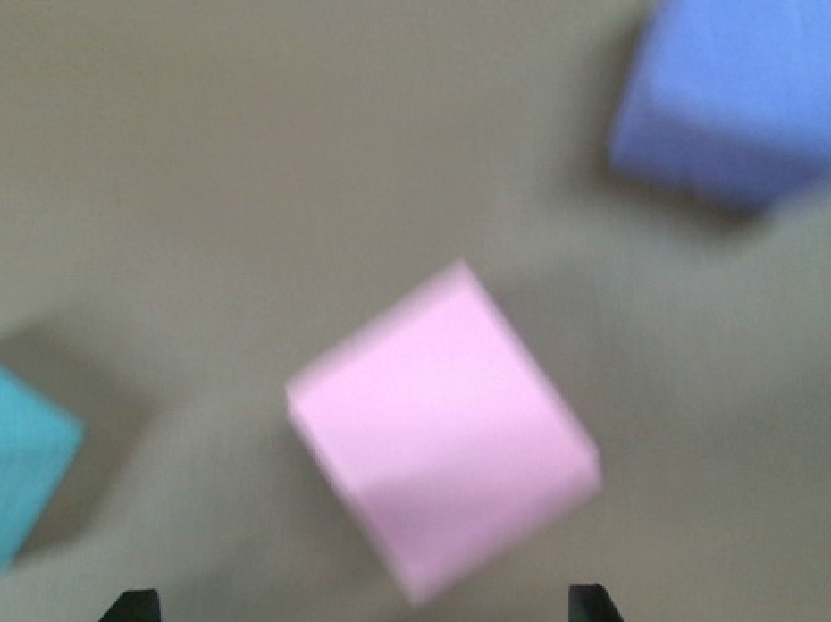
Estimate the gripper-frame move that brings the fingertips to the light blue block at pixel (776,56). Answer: 101 mm right, then 130 mm up, then 20 mm forward
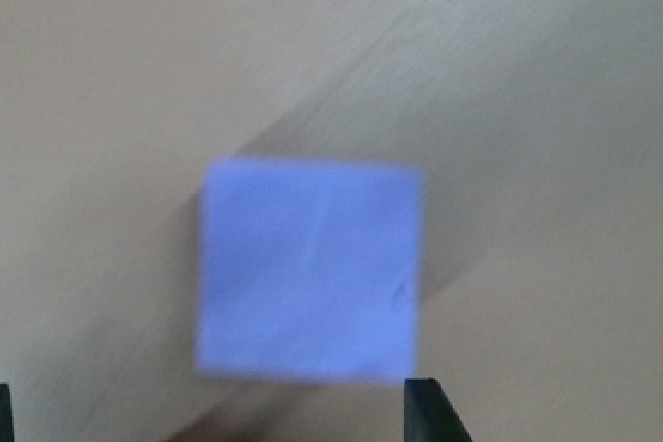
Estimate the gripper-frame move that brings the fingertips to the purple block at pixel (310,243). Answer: 26 mm right, then 31 mm up, then 23 mm forward
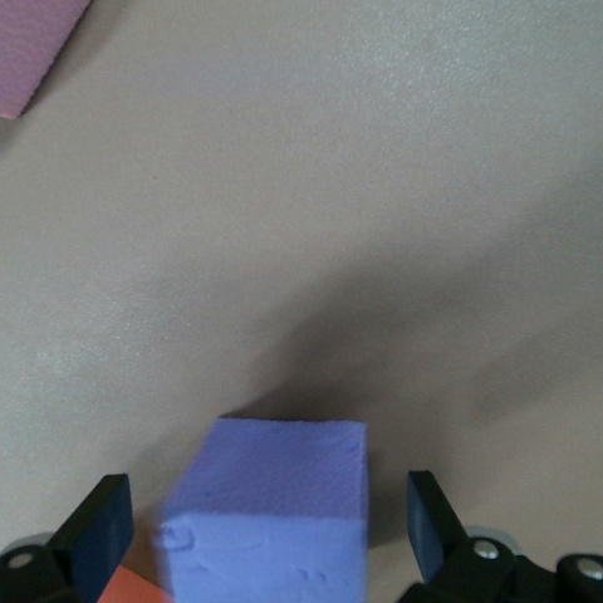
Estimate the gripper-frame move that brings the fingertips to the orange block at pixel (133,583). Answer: 65 mm left, then 72 mm down, then 45 mm forward
